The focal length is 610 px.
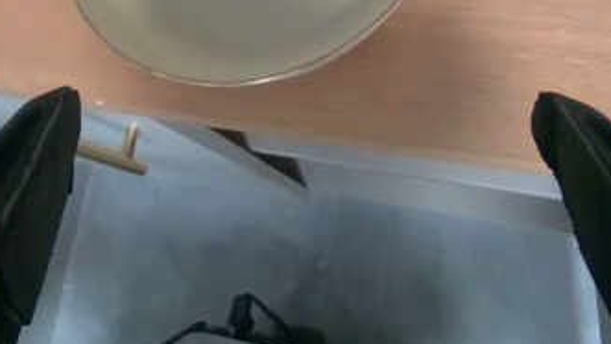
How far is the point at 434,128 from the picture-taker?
0.723 feet

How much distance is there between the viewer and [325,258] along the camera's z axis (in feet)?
3.263

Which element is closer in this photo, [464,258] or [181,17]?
[181,17]

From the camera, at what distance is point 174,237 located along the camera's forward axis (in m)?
1.049

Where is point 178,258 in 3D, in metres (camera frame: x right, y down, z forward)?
(-0.221, 0.148, 1.047)

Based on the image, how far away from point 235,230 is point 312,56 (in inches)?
32.57

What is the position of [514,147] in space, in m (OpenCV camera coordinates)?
(0.072, -0.009, 0.214)

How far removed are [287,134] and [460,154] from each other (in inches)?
2.50

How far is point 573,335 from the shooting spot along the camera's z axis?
91.4cm

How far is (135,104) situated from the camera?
0.798 ft

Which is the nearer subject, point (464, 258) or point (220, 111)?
point (220, 111)

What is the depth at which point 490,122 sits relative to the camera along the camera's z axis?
0.217 m

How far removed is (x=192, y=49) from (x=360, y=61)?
0.227 feet

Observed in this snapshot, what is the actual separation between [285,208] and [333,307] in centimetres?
17.7

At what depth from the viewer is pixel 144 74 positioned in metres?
0.246

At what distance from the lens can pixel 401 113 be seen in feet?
0.734

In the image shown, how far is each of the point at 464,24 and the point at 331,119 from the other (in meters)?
0.061

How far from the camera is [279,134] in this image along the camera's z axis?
23.1 centimetres

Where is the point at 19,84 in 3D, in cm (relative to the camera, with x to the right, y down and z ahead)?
(-12.6, -3.9, 25.6)

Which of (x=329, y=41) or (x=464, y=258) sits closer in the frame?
(x=329, y=41)

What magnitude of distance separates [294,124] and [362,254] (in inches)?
30.46
